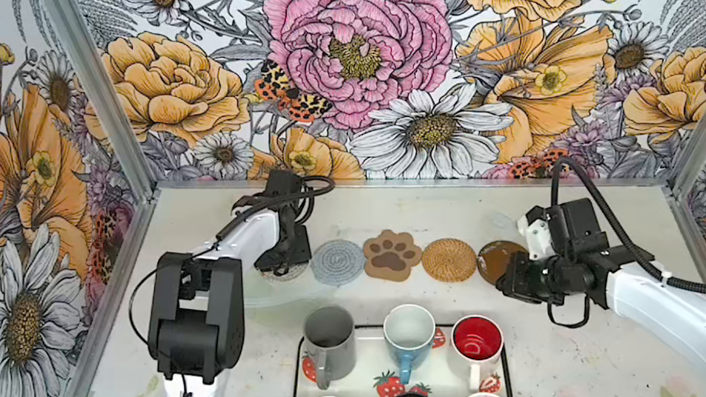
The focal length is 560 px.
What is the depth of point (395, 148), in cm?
122.1
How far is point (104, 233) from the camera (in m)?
1.116
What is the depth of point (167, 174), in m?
1.275
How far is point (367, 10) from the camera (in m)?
0.988
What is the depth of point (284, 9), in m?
0.983
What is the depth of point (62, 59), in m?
0.988
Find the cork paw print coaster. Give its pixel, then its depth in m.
(387, 256), 1.119 m
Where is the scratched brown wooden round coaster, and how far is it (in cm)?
(494, 256), 112.0 cm
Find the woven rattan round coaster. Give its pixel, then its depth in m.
(451, 261), 1.112 m
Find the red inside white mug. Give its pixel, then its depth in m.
(479, 341), 0.958 m
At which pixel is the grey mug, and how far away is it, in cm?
(324, 333), 90.4 cm
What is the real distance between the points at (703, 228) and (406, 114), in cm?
69.0
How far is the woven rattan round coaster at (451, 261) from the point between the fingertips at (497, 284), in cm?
19.2
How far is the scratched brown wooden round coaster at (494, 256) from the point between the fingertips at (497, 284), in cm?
19.5
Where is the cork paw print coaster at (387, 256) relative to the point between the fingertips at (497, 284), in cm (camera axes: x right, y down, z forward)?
-18.4, -3.8, 18.8
